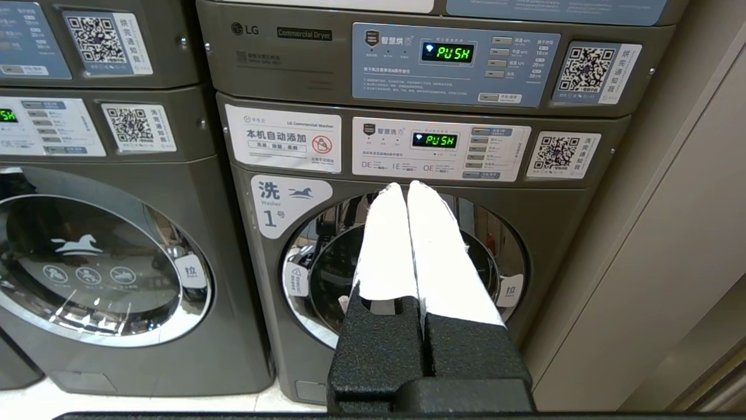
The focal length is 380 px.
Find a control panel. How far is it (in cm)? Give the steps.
Pixel: (454, 59)
Edges: (352, 60), (548, 71)
Size in the image = √((548 - 352)² + (71 - 60)²) = 196 px
Actual size ≈ 27.6 cm
Distance = focal length × actual size / size in the image = 380 × 27.6 / 196 = 53.5 cm
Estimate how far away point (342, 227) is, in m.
0.729
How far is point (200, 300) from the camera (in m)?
0.897
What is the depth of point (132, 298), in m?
0.898
